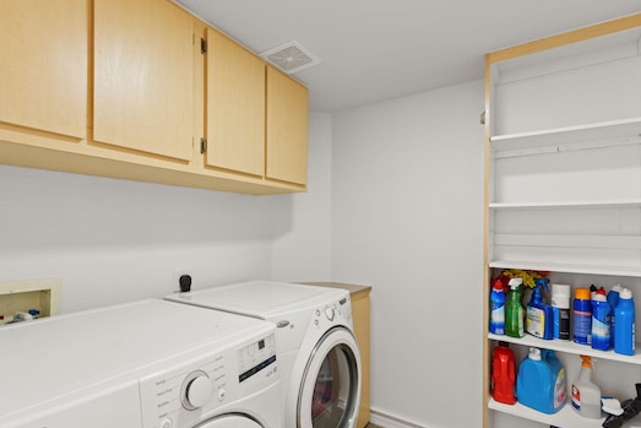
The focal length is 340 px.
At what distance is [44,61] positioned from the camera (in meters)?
0.97

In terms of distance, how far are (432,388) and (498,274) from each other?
90 cm

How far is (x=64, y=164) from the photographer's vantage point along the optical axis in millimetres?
1235

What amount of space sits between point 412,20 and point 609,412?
1.98 meters

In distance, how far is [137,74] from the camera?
48.0 inches

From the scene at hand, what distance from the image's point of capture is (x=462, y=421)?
85.2 inches

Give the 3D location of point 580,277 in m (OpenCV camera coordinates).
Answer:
(1.32, 0.33, 1.86)

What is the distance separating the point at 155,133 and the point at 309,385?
1.16 m

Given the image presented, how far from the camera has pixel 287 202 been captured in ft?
8.59

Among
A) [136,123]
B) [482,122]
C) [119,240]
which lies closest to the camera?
[136,123]

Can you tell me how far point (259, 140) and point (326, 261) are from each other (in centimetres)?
126

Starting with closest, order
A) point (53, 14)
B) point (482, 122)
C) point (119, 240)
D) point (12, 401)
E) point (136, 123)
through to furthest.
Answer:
point (12, 401) → point (53, 14) → point (136, 123) → point (119, 240) → point (482, 122)

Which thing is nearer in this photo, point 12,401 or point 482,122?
point 12,401

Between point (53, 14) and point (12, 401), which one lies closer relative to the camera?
point (12, 401)

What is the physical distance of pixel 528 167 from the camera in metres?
2.00

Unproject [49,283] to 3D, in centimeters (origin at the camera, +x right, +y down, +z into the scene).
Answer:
(-110, 28, 129)

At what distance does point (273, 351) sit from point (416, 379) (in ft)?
5.12

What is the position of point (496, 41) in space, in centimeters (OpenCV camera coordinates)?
(85, -84, 180)

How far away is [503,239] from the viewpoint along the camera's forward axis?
2.03 metres

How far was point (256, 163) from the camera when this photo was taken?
178 centimetres

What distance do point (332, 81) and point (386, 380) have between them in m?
2.07

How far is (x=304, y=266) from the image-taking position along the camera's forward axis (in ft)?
8.72

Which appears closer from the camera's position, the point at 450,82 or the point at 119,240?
the point at 119,240
